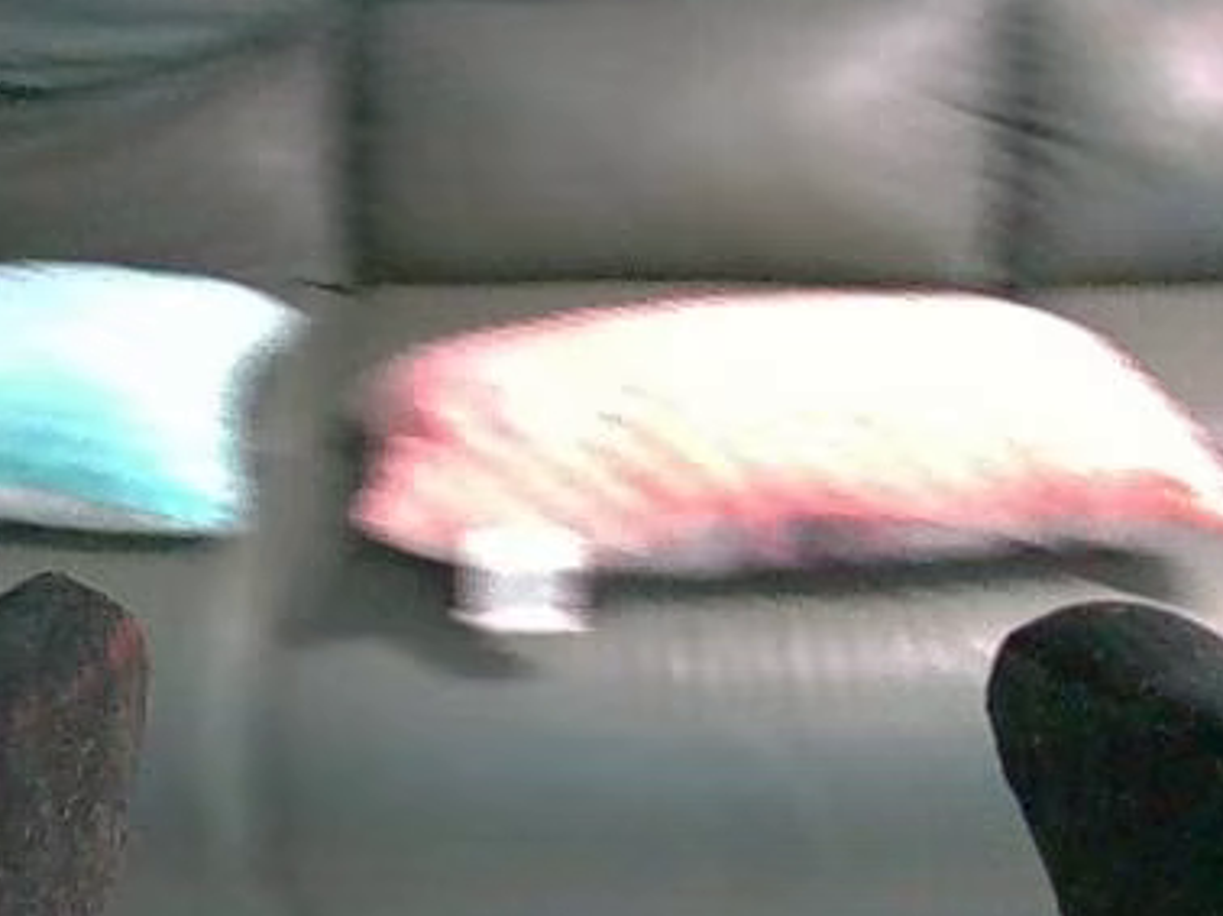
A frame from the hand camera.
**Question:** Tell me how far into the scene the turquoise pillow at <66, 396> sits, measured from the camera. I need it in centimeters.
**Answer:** 68.3 centimeters.

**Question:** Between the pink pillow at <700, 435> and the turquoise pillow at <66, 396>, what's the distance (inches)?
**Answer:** 13.0 inches.

